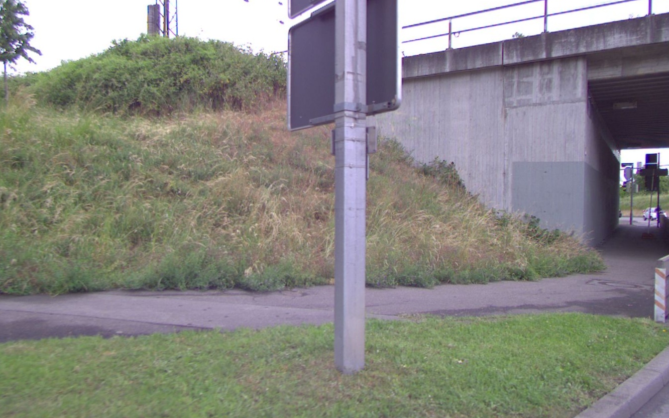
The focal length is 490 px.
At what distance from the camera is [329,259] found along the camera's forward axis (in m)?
8.95

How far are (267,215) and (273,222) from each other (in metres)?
0.50

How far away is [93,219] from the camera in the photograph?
852 centimetres

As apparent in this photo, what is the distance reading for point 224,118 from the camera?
47.1ft

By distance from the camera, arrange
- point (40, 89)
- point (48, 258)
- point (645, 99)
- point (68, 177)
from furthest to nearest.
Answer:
point (645, 99) → point (40, 89) → point (68, 177) → point (48, 258)

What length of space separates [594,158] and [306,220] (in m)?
10.7

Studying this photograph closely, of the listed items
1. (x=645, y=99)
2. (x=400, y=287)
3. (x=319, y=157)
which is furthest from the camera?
(x=645, y=99)

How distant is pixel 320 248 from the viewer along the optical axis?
9.66m

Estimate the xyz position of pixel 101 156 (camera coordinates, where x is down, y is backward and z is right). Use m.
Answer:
(-1.09, -10.10, -5.01)

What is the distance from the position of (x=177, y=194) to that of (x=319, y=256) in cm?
340

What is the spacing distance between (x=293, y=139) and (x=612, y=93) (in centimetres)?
1096

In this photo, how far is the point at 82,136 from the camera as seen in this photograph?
10.3 m

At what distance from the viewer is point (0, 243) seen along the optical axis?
21.1 feet

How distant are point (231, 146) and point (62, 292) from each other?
6.89 metres

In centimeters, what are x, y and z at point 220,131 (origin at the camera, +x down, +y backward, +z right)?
(-206, -1327, -313)

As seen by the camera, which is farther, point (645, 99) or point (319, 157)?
point (645, 99)

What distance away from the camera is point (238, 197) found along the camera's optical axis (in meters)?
9.81

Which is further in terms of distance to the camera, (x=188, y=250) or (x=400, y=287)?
(x=400, y=287)

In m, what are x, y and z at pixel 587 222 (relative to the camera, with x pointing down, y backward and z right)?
(0.36, -14.76, 6.96)

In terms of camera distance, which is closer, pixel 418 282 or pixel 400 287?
pixel 400 287

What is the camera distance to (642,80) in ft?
51.3

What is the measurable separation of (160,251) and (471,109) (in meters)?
11.7

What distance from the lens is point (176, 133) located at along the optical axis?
41.5ft
